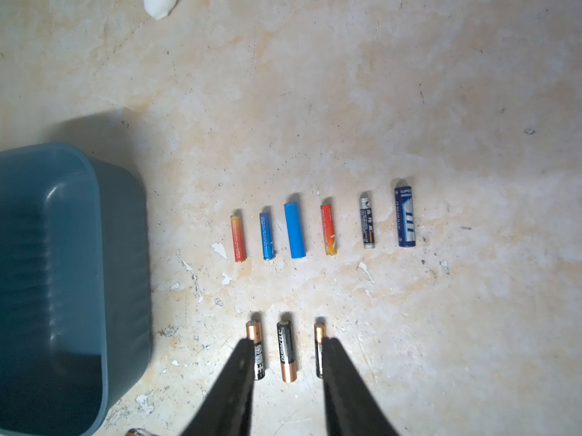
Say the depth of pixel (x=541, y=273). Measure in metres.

It's 0.206 m away.

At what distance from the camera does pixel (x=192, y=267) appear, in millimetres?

It's roughly 254 mm from the lens.

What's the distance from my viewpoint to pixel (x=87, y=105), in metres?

About 0.278 m from the camera.

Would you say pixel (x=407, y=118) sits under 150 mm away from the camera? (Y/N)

N

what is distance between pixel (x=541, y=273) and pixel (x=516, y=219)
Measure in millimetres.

Approximately 43 mm.

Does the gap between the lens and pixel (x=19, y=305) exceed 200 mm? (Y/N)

Y

